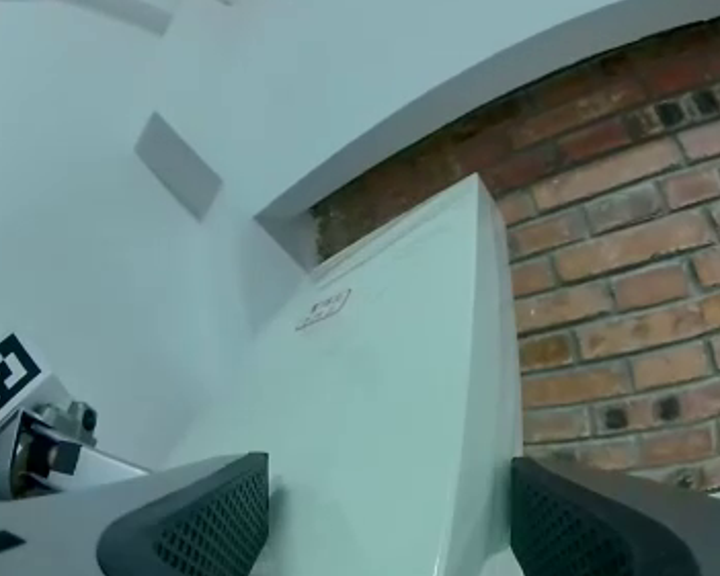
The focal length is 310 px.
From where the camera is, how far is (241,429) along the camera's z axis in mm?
135

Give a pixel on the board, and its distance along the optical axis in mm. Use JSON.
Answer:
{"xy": [378, 458], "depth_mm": 83}

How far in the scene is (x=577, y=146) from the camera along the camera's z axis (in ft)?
1.259

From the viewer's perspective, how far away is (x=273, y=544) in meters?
0.080

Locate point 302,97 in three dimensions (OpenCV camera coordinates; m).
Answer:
(-0.116, -0.368, 0.551)

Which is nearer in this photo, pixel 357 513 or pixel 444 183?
pixel 357 513

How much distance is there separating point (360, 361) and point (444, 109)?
452mm

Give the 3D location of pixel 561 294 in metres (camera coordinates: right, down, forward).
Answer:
(0.293, 0.007, 0.398)

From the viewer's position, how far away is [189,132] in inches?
22.95

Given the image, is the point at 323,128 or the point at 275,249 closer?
the point at 323,128

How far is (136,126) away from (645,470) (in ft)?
3.867

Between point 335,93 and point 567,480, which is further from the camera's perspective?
point 335,93

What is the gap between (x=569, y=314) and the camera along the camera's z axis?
0.388 m

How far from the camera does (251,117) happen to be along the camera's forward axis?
64.6cm

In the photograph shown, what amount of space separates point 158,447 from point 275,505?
591mm

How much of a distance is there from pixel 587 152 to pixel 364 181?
1.395ft

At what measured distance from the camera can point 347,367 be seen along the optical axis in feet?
0.391

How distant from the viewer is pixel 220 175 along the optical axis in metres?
0.616
